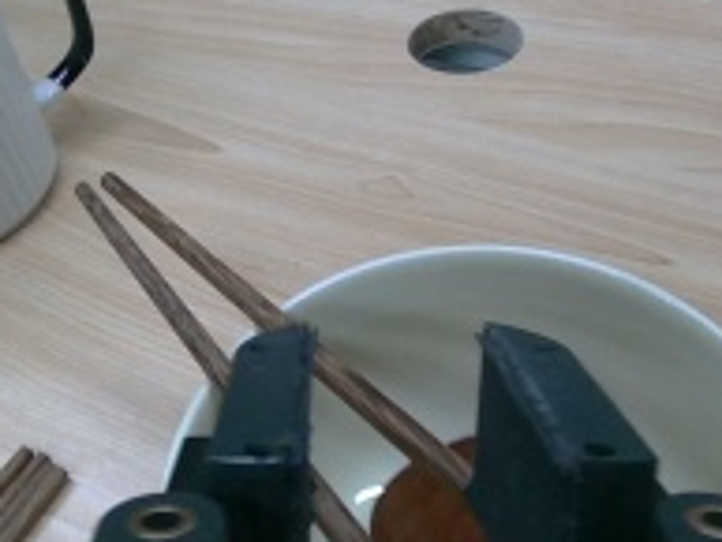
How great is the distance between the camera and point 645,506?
2.93 inches

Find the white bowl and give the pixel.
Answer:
(675, 379)

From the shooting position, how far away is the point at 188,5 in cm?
41.3

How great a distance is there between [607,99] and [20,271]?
235 mm

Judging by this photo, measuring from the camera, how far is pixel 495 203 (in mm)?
296

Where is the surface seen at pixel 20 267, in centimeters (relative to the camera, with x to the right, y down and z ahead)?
(-12.6, -0.1, 29.7)

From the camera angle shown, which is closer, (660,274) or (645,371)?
(645,371)

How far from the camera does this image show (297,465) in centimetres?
7.4

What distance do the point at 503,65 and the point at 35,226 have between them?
0.662 feet

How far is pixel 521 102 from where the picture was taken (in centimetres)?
33.5

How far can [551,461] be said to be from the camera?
78 millimetres

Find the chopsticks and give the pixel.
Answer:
(207,271)

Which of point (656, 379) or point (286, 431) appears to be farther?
point (656, 379)

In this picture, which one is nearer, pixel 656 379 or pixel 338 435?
pixel 656 379

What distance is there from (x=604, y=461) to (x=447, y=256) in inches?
4.51

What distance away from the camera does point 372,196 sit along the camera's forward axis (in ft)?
1.002

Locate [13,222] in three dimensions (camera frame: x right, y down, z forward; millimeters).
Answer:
(-132, -18, 305)

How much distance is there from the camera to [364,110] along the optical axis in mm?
341
